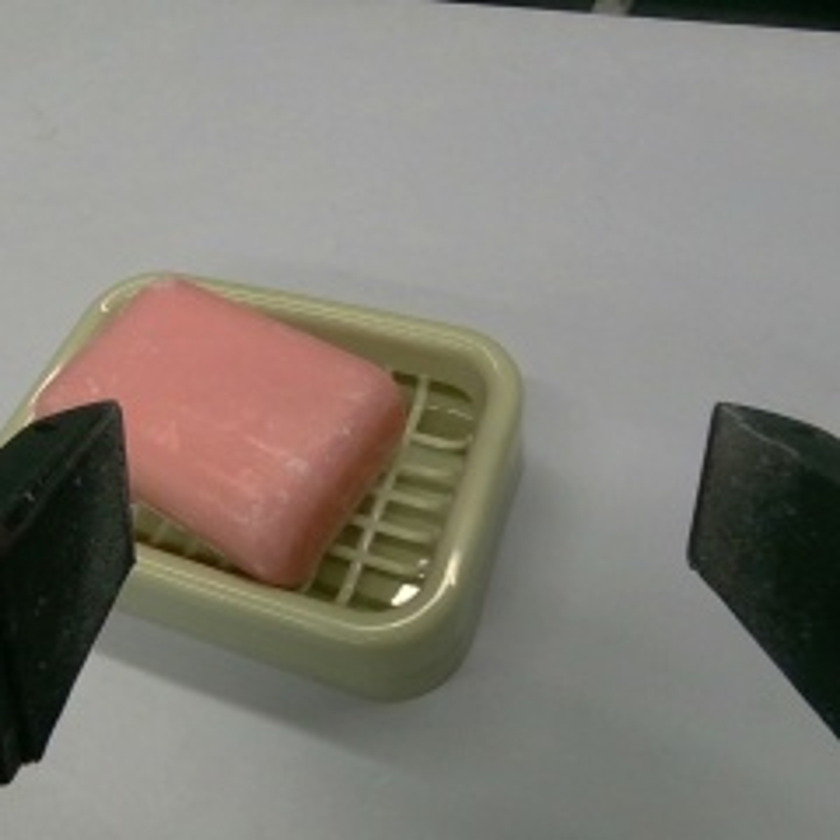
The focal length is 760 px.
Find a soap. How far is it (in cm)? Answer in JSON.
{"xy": [264, 414], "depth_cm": 16.7}
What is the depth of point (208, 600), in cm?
16.0
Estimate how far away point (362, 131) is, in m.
0.290
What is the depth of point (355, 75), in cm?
31.1
